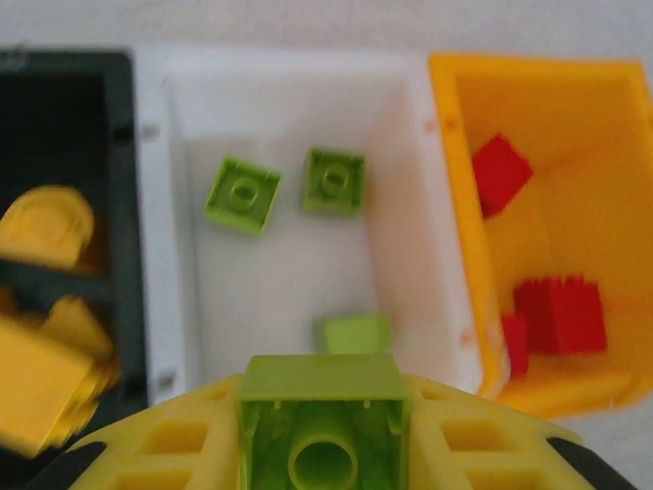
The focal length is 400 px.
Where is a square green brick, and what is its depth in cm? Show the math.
Position in the image: (243, 193)
Endpoints: (231, 226), (252, 165)
Size in the image = √((252 - 231)² + (226 - 165)²) = 65 px
Actual size ≈ 3.4 cm
Depth = focal length · actual size / size in the image = 400 · 3.4 / 65 = 20.9 cm
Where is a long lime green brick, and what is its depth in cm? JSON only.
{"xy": [322, 419], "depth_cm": 7.7}
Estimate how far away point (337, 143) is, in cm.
23.2
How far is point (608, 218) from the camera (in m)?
0.217
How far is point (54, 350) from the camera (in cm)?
13.9
